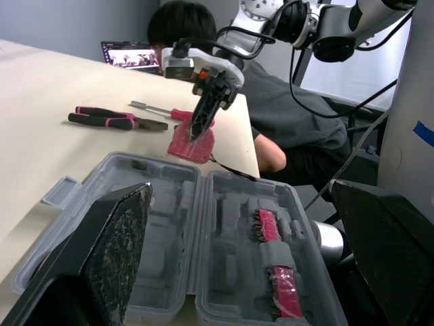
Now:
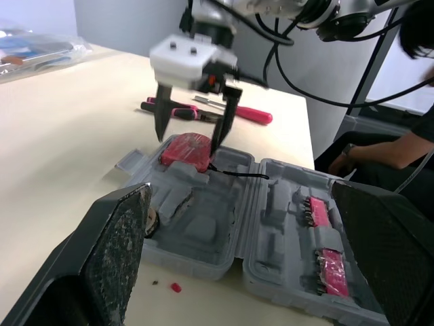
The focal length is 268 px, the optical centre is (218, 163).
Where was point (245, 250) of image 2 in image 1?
[196, 283]
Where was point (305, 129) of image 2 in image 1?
[248, 130]
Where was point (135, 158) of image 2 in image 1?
[66, 188]
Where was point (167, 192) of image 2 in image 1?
hidden
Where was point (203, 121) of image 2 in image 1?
[142, 131]
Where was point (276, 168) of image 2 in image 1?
[223, 181]
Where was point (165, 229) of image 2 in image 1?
hidden
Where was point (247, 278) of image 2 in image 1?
[200, 316]
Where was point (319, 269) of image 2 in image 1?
[272, 290]
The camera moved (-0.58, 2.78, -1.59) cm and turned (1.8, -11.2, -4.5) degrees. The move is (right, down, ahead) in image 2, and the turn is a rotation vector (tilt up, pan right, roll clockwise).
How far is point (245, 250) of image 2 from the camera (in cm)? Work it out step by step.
Same point in image 1: (196, 283)
Lens distortion: small
Without the rotation = (196, 283) rotated by (-1.8, 11.2, 4.5) degrees = (239, 293)
Shift in y = 293 - 250 = 43 px
Pixels from centre = 293 - 163 = 130 px
Depth = (focal length · move down - pixels from centre · move ahead) / shift = (268 · 2.78 - 130 · (-1.59)) / 43 = (745.04 - (-206.7)) / 43 = 951.74 / 43 = 22.1 cm
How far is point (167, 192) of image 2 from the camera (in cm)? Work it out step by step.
Same point in image 1: hidden, so can't triangulate
Estimated depth ≈ 27.0 cm
